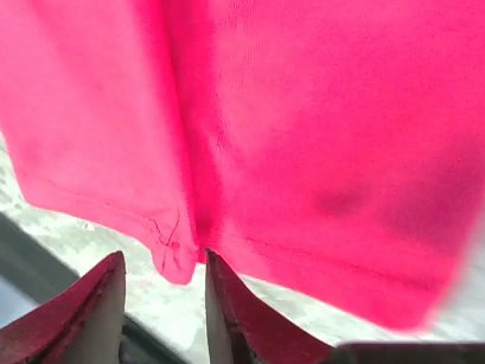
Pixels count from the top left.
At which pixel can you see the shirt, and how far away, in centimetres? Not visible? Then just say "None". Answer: [325, 65], 13.2 cm
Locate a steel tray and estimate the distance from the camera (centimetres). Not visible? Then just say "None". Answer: None
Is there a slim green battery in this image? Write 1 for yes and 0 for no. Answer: 0
